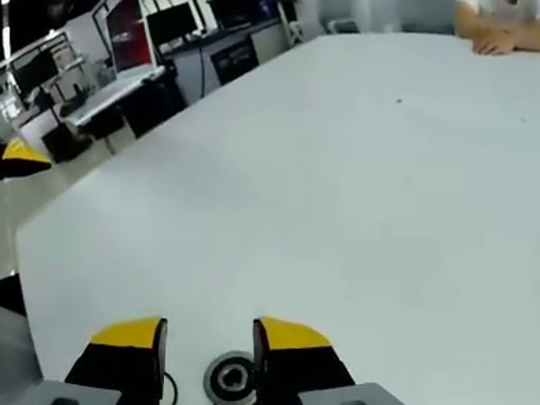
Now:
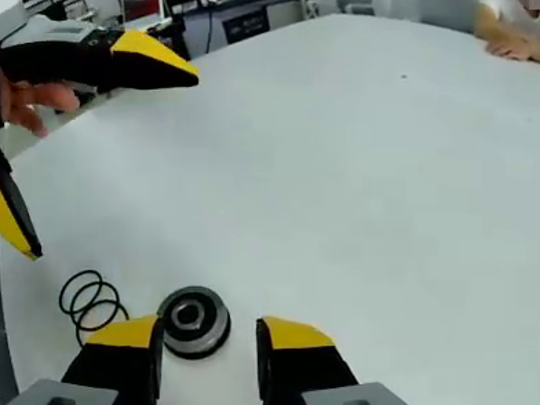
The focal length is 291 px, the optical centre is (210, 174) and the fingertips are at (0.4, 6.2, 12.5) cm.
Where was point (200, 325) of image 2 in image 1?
[244, 386]
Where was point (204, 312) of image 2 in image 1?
[247, 374]
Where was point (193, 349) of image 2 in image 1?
out of view
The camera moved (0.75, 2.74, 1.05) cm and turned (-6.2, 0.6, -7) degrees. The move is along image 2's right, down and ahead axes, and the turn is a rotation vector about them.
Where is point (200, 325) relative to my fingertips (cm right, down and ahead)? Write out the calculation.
Same point in image 1: (244, 386)
Lens distortion: too large to triangulate
Depth by eye ≈ 14.1 cm
Right of the camera ≈ -0.5 cm
Down from the camera ≈ 8.1 cm
Offset = (right, down, depth) - fingertips = (-0.5, 8.1, 14.1) - (0.4, 6.2, 12.5) = (-0.9, 1.9, 1.6) cm
Between the fingers? no
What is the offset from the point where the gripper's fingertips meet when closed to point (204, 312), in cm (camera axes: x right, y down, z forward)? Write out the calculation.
Same point in image 1: (247, 374)
Lens distortion: too large to triangulate
Depth by eye ≈ 14.7 cm
Right of the camera ≈ -0.3 cm
Down from the camera ≈ 7.5 cm
Offset = (right, down, depth) - fingertips = (-0.3, 7.5, 14.7) - (0.4, 6.2, 12.5) = (-0.7, 1.3, 2.2) cm
Between the fingers? no
